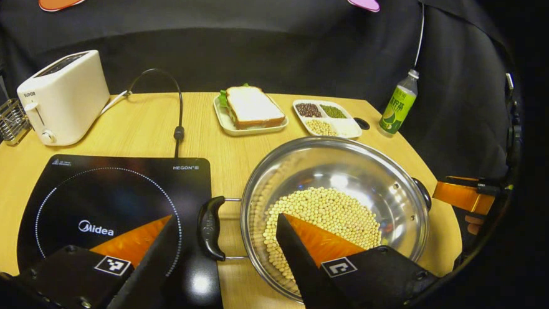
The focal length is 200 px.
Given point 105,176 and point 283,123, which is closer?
point 105,176

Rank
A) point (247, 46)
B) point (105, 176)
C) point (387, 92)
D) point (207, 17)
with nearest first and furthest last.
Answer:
point (105, 176) < point (207, 17) < point (247, 46) < point (387, 92)

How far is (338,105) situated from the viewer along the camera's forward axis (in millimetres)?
496

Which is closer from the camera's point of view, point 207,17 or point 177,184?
point 177,184

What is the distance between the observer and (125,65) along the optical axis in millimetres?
372

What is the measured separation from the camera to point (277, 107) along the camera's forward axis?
41.0cm

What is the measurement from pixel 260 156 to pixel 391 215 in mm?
249

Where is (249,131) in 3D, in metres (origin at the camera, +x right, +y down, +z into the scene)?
(-0.046, -0.049, 0.364)

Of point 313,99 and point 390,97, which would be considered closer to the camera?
point 313,99

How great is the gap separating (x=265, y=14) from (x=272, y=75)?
0.216 meters

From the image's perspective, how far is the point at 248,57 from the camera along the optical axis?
1.637ft

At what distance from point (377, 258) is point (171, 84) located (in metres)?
0.579

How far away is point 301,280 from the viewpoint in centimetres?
9.7

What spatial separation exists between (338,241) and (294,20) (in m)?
0.598

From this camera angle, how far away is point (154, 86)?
44.8cm

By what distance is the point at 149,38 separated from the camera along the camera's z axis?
347mm

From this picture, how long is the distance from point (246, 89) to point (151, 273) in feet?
1.440

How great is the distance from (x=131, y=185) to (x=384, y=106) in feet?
3.003

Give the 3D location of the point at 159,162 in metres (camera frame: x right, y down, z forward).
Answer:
(-0.140, 0.014, 0.216)

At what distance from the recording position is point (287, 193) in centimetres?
26.1

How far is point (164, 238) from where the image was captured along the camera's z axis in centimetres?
10.9

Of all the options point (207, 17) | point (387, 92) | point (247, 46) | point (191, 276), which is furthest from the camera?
point (387, 92)

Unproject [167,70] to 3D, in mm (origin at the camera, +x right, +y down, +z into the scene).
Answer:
(-282, -258, 438)
